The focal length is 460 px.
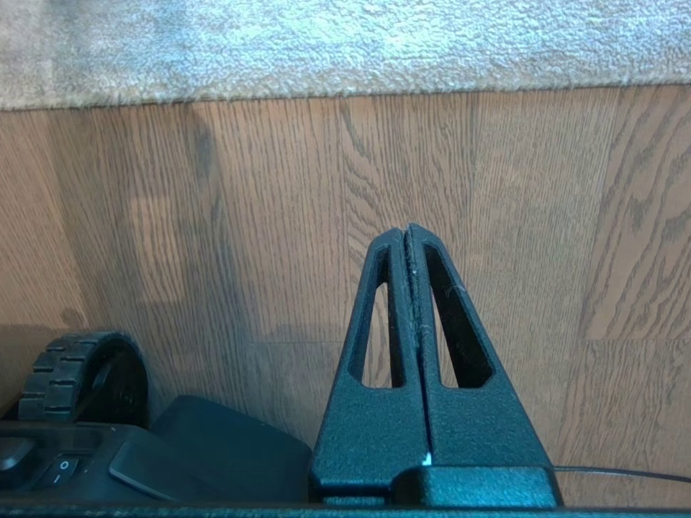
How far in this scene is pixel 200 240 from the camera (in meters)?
0.501

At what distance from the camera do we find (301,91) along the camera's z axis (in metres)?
0.422

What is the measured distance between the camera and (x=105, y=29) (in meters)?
0.416

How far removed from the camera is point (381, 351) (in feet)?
1.743

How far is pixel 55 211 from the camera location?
50.2 cm

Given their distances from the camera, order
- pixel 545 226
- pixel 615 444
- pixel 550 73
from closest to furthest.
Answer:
pixel 550 73, pixel 545 226, pixel 615 444

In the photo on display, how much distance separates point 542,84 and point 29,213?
53.0cm

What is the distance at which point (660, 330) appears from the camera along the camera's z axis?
49.0 cm

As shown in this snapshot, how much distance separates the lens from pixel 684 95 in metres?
0.396

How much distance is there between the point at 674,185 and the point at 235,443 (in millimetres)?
525

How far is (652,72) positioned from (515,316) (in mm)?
262

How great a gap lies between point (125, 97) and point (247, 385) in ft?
1.135

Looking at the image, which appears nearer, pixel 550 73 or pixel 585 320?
pixel 550 73

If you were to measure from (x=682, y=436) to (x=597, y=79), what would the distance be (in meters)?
0.456

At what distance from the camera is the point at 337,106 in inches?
16.96

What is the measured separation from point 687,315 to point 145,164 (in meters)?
0.592

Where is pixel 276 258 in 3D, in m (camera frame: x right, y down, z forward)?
(-0.073, 0.000, 0.500)

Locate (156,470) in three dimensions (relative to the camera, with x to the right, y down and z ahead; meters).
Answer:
(-0.148, 0.166, 0.368)

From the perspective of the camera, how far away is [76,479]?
0.346m

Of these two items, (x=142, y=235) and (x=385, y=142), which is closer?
(x=385, y=142)

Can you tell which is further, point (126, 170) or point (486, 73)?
point (126, 170)

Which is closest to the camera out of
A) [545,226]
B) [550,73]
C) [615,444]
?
[550,73]

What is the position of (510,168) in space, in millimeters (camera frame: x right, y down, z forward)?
(158, -86, 435)
